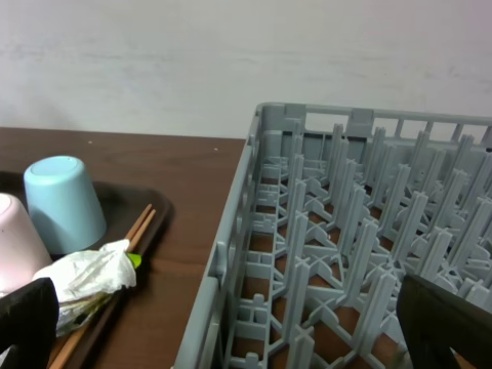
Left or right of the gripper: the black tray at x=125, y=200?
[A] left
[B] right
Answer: [A] left
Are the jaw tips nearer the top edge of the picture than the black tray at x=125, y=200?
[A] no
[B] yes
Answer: [A] no
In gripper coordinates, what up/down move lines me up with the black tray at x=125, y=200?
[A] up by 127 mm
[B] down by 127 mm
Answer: [B] down by 127 mm
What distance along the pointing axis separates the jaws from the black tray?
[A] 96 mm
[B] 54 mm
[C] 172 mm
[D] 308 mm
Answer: [D] 308 mm
